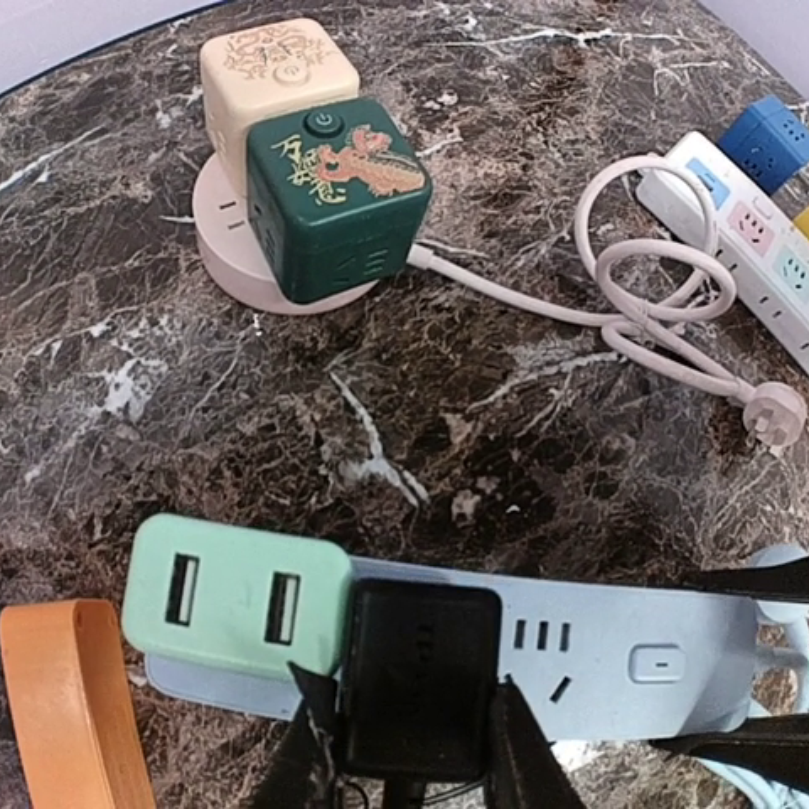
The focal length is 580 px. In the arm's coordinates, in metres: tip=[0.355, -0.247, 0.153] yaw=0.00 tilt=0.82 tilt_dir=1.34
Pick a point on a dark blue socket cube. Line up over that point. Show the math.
Dark blue socket cube: pixel (769, 142)
Where the gripper would land: (429, 714)
Gap right in the image ≈ 0.280 m
Gap up in the image ≈ 0.312 m
Image right, in the arm's axes = (cos(yaw), sin(yaw)) = (cos(0.00), sin(0.00)) = (1.000, 0.000)
Image up, in the arm's axes = (-sin(yaw), cos(yaw)) = (0.000, 1.000)
Move = gap right × image right + gap up × image up = 0.280 × (1.000, 0.000) + 0.312 × (0.000, 1.000) = (0.280, 0.312) m
Target = tip + move = (0.355, -0.247) + (0.280, 0.312) = (0.635, 0.065) m
Distance to move = √(0.280² + 0.312²) = 0.419 m
Lined up before the move (within 0.02 m)? 0.419 ≥ 0.02, so no
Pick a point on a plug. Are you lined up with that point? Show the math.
Plug: pixel (776, 412)
Where the gripper would land: (429, 714)
Gap right in the image ≈ 0.223 m
Gap up in the image ≈ 0.112 m
Image right, in the arm's axes = (cos(yaw), sin(yaw)) = (cos(0.00), sin(0.00)) = (1.000, 0.000)
Image up, in the arm's axes = (-sin(yaw), cos(yaw)) = (0.000, 1.000)
Move = gap right × image right + gap up × image up = 0.223 × (1.000, 0.000) + 0.112 × (0.000, 1.000) = (0.223, 0.112) m
Target = tip + move = (0.355, -0.247) + (0.223, 0.112) = (0.578, -0.135) m
Distance to move = √(0.223² + 0.112²) = 0.250 m
Lined up (within 0.02 m)? 0.250 ≥ 0.02, so no
